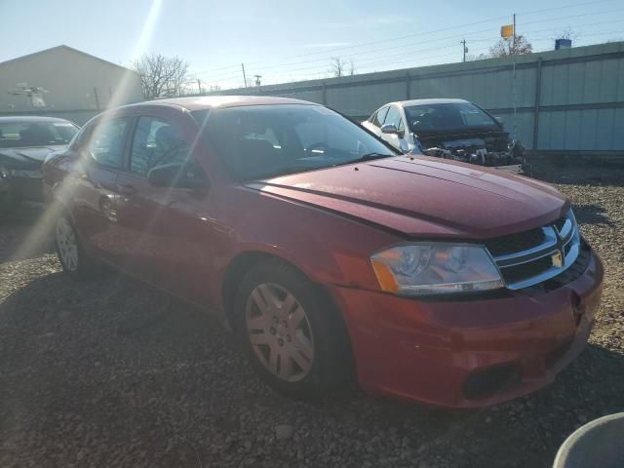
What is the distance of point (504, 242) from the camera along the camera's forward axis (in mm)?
2227

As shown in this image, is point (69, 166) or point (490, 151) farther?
point (490, 151)

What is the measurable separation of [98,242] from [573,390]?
3.63 metres

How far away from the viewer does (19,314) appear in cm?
413

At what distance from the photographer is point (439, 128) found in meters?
8.34

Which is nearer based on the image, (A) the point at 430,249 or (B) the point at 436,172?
(A) the point at 430,249

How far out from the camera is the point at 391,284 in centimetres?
212

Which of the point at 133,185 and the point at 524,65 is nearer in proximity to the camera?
the point at 133,185

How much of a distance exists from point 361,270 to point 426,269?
279 millimetres

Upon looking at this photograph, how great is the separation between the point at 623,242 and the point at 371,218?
3.98 m

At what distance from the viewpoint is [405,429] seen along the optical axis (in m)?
2.39

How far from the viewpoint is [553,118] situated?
1253cm

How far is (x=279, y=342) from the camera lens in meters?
2.61

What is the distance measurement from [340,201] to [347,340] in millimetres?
676

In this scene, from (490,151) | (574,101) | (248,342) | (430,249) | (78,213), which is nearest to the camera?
(430,249)

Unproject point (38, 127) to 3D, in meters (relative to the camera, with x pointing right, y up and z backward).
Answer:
(-4.62, 1.81, -8.44)

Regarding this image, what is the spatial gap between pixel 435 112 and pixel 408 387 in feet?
24.1

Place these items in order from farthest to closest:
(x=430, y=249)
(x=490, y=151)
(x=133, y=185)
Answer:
1. (x=490, y=151)
2. (x=133, y=185)
3. (x=430, y=249)

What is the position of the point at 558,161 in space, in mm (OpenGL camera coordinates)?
(5882, 1735, -11922)

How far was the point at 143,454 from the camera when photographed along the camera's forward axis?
2344 mm

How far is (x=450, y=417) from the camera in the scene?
2.44m

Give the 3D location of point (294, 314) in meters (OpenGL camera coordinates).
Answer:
(-0.08, -0.40, -2.48)

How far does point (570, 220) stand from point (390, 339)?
1.35 meters
